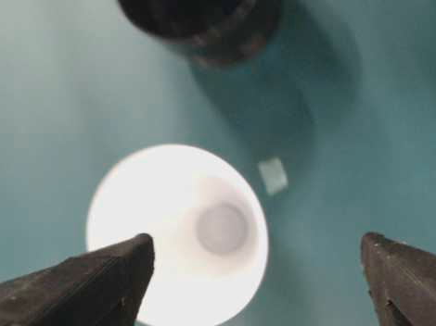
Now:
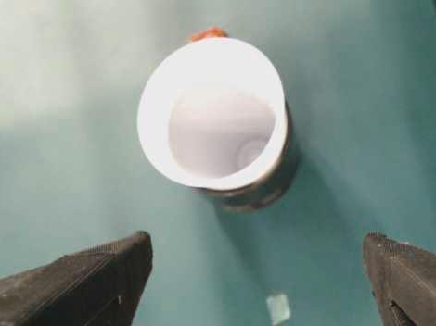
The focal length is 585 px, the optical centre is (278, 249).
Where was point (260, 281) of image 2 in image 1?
[249, 145]
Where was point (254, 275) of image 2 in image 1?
[242, 139]
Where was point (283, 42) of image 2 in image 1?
out of view
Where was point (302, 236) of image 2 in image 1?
[295, 88]
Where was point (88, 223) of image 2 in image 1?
[45, 96]
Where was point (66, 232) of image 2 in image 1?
[21, 109]
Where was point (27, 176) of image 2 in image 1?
out of view
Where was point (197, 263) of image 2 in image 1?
[174, 131]
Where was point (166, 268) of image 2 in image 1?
[140, 140]
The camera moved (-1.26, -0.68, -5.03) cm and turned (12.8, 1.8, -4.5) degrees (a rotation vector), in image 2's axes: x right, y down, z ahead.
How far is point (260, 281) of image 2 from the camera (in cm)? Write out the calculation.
Match in image 1: (249, 145)
Lens distortion: small
Without the rotation = (249, 145) rotated by (-12.8, -1.8, 4.5) degrees = (234, 274)
Parallax in x = 234 - 260 = -26 px
Pixels from centre = 234 - 278 = -44 px
Depth = (focal length · move right - pixels from centre · move ahead) / parallax = (585 · (-1.26) - (-44) · (-5.03)) / (-26) = (-737.1 - 221.32) / (-26) = -958.42 / (-26) = 36.9 cm
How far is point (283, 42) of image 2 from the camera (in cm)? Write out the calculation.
Match in image 1: out of view, so can't triangulate
Depth by eye ≈ 39.2 cm
